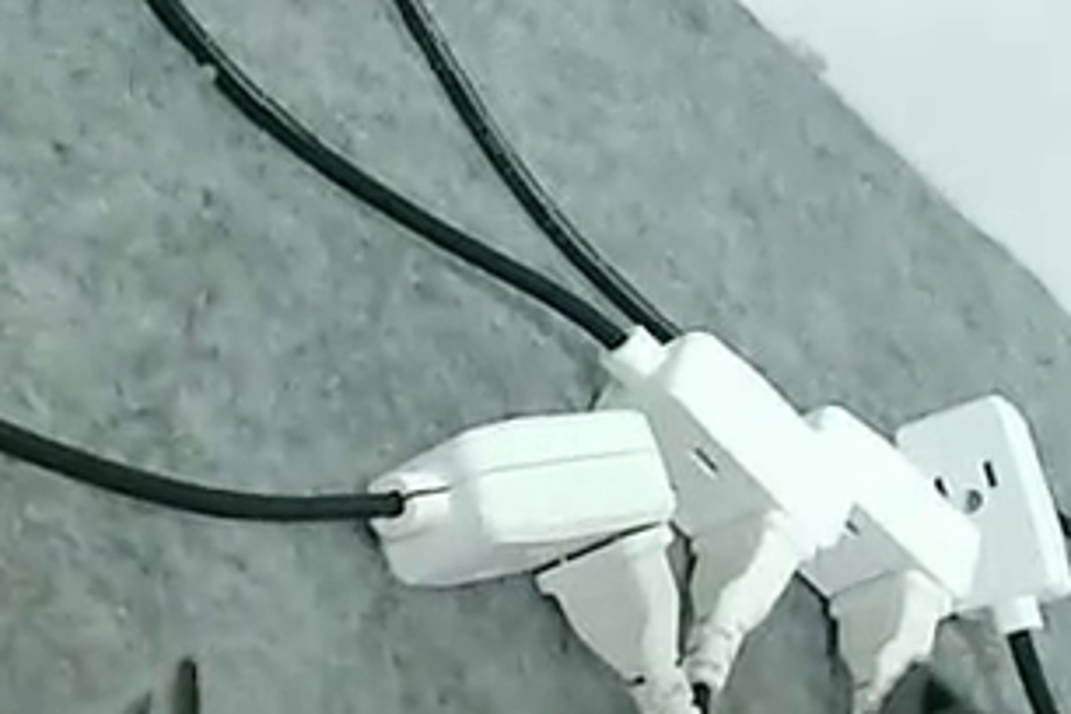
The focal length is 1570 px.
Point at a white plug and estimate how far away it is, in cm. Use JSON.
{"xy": [971, 449], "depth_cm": 38.5}
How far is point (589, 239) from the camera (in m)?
0.353
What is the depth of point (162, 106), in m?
0.278
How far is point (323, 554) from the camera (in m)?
0.253
